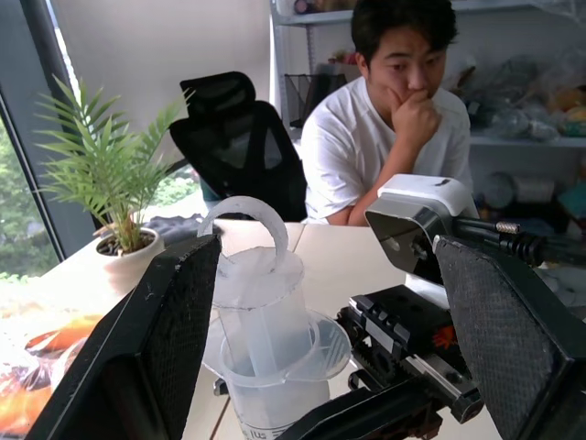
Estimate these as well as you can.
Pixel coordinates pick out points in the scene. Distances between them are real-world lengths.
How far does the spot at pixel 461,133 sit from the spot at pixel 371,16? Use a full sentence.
A string stretched from the spot at pixel 371,16 to the spot at pixel 461,133 would measure 40.0cm.
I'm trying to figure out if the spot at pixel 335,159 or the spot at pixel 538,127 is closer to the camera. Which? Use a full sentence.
The spot at pixel 335,159 and the spot at pixel 538,127 differ in depth, and the closer of them is the spot at pixel 335,159.
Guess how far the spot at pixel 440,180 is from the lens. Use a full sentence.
Along the camera's viewing axis, the spot at pixel 440,180 is 15.8cm out.
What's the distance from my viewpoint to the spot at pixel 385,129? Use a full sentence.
The camera is separated from the spot at pixel 385,129 by 83.6cm.
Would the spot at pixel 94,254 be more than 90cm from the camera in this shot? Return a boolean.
False
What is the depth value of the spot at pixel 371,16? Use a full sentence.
The camera sees the spot at pixel 371,16 at a depth of 67.0cm.
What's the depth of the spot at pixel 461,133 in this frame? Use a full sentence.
Relative to the camera, the spot at pixel 461,133 sits at a depth of 91.0cm.
